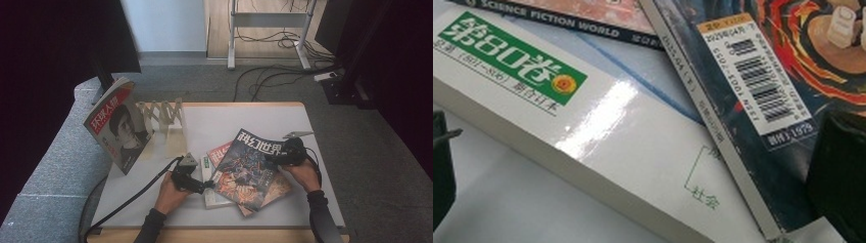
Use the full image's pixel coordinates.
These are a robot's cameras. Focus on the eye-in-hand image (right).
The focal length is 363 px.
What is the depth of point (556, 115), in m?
0.10
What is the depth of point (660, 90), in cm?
11.5
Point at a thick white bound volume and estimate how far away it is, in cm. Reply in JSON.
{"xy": [605, 135], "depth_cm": 10.4}
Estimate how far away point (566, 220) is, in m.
0.11
